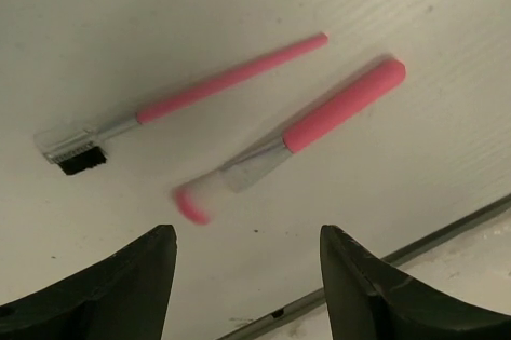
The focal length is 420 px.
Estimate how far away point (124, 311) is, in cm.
9.8
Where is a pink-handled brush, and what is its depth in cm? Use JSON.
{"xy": [199, 198], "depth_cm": 21.6}
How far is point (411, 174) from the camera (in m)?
0.22
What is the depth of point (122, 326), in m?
0.10
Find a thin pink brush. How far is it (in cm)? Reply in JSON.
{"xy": [71, 148], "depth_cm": 18.9}
